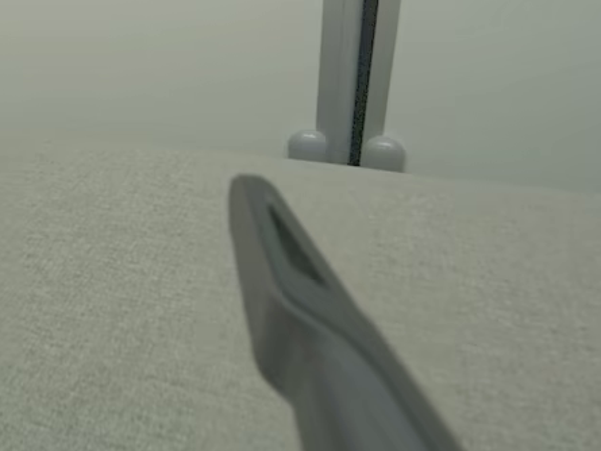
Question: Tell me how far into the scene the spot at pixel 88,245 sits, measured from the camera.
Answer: 11.9 in

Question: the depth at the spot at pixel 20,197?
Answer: 13.2 in

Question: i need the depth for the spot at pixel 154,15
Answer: 25.0 in

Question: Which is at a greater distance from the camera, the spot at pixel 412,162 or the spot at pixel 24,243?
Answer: the spot at pixel 412,162

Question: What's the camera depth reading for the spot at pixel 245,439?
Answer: 8.8 in

